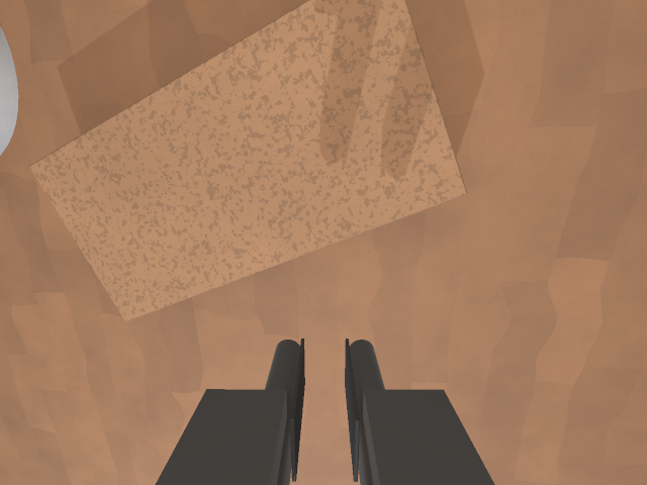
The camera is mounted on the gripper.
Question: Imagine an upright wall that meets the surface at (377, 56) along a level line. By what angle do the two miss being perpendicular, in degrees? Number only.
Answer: 0

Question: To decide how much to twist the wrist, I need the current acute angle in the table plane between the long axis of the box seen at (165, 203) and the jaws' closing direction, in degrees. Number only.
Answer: 23

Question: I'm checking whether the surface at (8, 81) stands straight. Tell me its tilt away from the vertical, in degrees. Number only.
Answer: 6

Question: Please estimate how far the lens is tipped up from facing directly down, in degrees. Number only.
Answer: 18

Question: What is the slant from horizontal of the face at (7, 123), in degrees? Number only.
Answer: 84

